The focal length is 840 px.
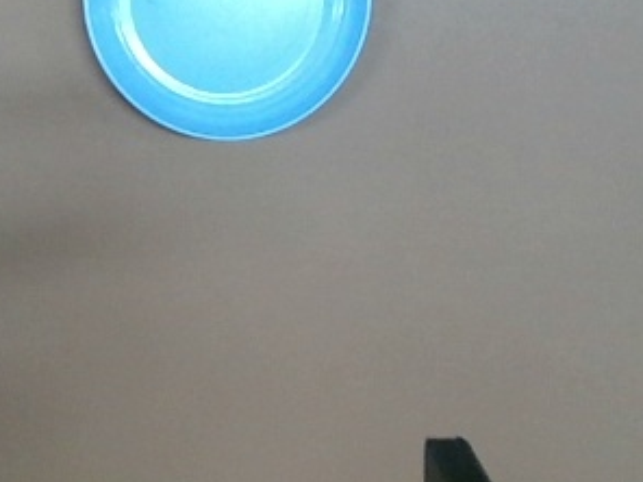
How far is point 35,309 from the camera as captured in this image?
621 millimetres

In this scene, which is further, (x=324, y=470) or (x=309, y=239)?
(x=324, y=470)

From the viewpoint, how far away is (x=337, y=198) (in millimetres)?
631

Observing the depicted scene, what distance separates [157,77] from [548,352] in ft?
1.22

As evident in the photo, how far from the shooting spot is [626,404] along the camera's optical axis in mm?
715

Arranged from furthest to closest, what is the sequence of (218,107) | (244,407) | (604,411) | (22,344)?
(604,411) > (244,407) > (22,344) > (218,107)

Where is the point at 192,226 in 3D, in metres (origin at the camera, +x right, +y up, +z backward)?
(-0.096, 0.011, -0.620)

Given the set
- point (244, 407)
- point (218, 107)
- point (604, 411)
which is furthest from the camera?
point (604, 411)

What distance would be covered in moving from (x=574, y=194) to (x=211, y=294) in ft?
0.93

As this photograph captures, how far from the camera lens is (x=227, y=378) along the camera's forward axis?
65.9 cm

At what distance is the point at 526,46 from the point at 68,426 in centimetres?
44.9

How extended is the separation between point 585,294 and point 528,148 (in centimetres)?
12.6

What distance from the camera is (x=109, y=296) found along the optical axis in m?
0.63

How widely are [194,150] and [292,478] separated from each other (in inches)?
10.84

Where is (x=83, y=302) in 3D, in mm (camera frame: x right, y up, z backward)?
(-179, -46, -625)

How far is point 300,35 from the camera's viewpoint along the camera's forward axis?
0.58 metres

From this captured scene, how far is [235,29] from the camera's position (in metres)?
0.58

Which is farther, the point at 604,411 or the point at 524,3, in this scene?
the point at 604,411

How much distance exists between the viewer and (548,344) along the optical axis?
2.261 ft

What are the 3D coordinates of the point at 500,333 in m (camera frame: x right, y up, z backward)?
(0.137, -0.070, -0.681)

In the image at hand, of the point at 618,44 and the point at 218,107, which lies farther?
the point at 618,44

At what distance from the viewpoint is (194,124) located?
58.2 cm

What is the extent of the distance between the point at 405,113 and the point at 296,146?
0.273 ft
